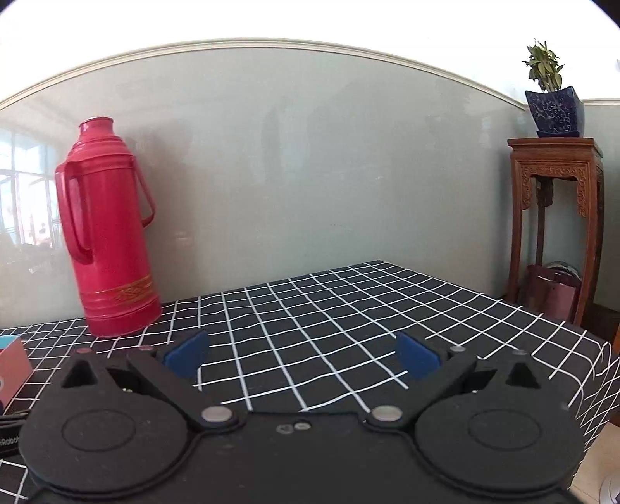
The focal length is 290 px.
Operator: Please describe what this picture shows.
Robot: The picture shows a robotic gripper in front of a table covered with a black cloth with white grid lines, on which a tall red flask stands, with a potted plant on a wooden stand to the right.
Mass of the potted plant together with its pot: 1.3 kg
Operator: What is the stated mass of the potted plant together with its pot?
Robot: 1.3 kg
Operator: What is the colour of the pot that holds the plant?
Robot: Dark blue
Operator: The thermos located at (109, 232) is it farther from camera than pixel (60, 235)? Yes or no?
Robot: no
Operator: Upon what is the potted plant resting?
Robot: The potted plant is resting on a carved wooden stand.
